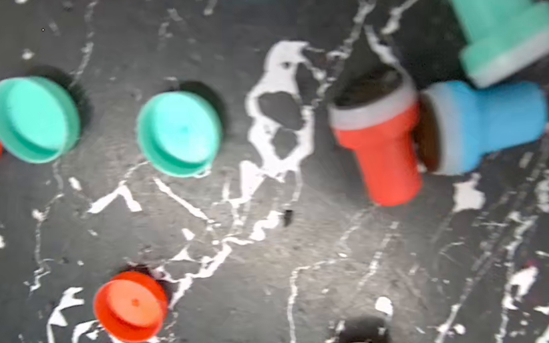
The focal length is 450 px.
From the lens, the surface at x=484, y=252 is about 15.5 cm away.
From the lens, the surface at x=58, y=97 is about 16.3 cm away.
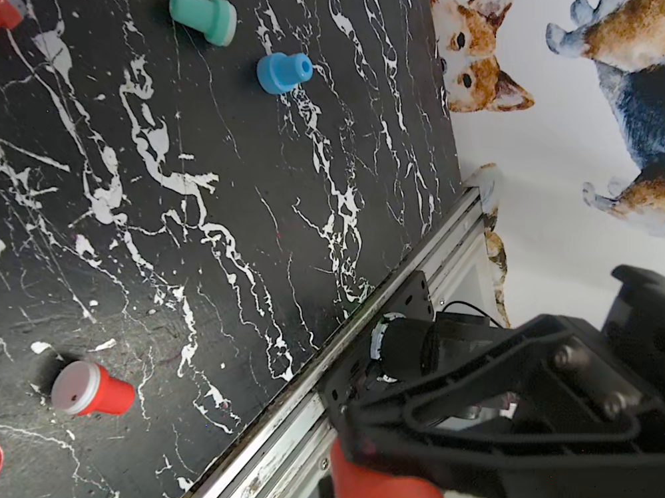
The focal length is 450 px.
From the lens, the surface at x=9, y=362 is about 25.3 cm away.
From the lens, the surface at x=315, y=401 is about 40.9 cm away.
